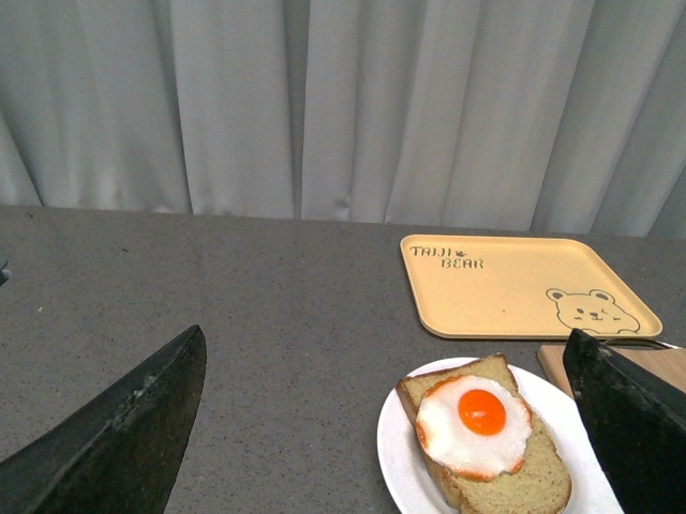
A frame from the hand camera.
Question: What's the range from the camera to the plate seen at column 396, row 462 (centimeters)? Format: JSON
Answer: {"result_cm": 34.4}

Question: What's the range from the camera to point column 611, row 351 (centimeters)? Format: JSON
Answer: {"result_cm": 8.8}

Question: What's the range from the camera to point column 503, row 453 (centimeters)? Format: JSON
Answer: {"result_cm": 32.5}

